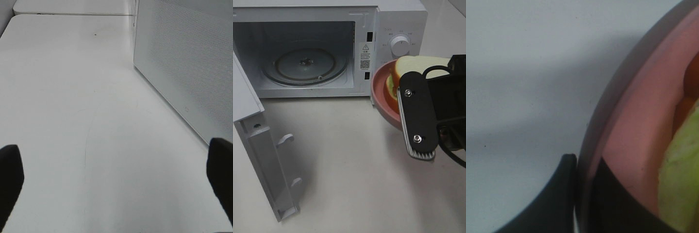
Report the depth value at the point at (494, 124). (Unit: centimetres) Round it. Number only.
27
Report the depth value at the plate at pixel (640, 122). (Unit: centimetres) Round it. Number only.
12
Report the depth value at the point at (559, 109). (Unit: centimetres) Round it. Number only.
29
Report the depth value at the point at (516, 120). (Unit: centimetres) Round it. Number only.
28
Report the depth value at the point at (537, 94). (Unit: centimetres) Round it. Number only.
28
